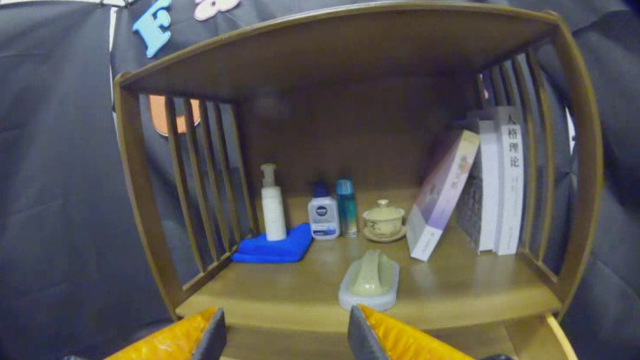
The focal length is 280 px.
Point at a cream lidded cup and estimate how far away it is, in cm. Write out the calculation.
Pixel: (384, 220)
Edges: (361, 222), (405, 219)
Span in pixels = sqrt((405 - 361)**2 + (222 - 219)**2) = 44 px
True span ~ 8.6 cm
Distance from the camera = focal length * true span / span in pixels = 280 * 8.6 / 44 = 54.7 cm
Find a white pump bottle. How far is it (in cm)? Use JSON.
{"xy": [273, 207], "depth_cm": 59.7}
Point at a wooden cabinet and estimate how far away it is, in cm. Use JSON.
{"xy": [136, 170], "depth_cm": 32.8}
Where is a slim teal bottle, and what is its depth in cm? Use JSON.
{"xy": [346, 207], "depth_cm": 57.0}
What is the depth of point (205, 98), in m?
0.483
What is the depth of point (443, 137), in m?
0.468
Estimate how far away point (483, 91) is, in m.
0.413
